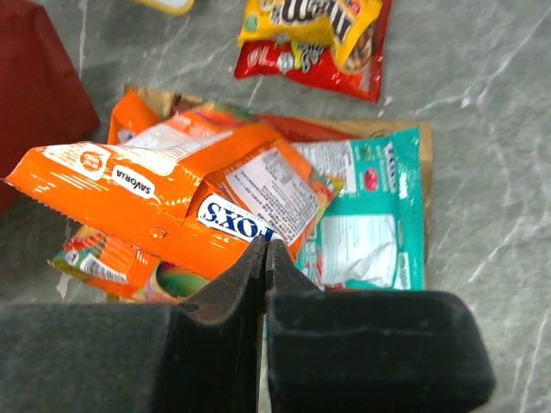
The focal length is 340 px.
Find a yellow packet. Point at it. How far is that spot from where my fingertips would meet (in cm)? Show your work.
Where the fingertips would meet: at (274, 242), depth ≈ 14.9 cm
Yellow packet: at (336, 23), depth ≈ 28.3 cm
Forward = object depth − fingertip depth = 28.3 − 14.9 = 13.4 cm
Right of the fingertips ≈ 4.9 cm
Down from the fingertips ≈ -16.9 cm
Straight-line distance = √(forward² + right² + down²) = √(13.4² + 4.9² + (-16.9)²) = 22.1 cm
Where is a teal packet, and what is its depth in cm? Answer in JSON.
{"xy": [366, 243], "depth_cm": 25.7}
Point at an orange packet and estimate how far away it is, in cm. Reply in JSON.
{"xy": [164, 201], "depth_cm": 14.8}
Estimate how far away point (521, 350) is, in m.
0.321
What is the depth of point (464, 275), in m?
0.328
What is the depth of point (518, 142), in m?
0.335
